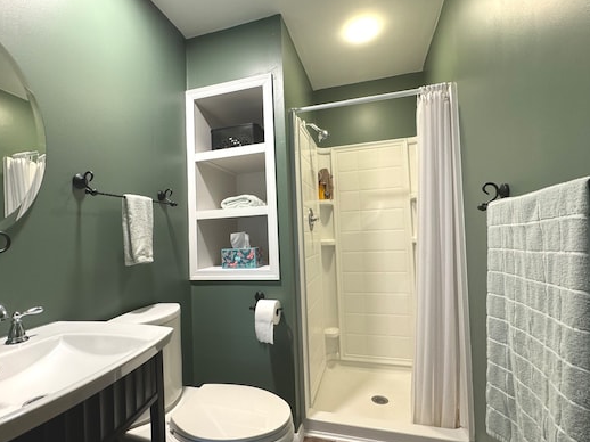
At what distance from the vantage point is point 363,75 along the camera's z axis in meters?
2.59

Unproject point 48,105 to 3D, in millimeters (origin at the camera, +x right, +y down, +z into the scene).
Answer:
(-892, -416, 1042)

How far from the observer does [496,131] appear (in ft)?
3.83

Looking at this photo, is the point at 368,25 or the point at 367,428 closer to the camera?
the point at 367,428

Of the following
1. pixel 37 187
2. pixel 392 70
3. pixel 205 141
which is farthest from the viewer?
pixel 392 70

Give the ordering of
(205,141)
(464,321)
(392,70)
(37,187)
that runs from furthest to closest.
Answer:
(392,70), (205,141), (464,321), (37,187)

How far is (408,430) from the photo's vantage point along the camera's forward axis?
63.0 inches

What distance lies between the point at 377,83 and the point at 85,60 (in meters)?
2.24

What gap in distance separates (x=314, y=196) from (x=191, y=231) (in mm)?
967

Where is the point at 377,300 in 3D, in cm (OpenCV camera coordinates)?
(72, 70, 260)

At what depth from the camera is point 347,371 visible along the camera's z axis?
2.51 m

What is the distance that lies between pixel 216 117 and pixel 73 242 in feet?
4.23

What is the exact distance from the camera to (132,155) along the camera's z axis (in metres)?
1.41

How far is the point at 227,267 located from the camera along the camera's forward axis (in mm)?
1779

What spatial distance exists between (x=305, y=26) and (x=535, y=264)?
1.86 meters

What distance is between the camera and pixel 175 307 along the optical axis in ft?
4.56

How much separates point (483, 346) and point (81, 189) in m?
1.83

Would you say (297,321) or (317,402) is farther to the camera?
(317,402)

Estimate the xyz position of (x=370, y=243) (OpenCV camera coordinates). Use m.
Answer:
(0.66, 0.20, 2.63)

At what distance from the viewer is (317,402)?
2.02 m

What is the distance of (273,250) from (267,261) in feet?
0.97

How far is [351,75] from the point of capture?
2.58m

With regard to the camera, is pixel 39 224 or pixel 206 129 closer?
pixel 39 224
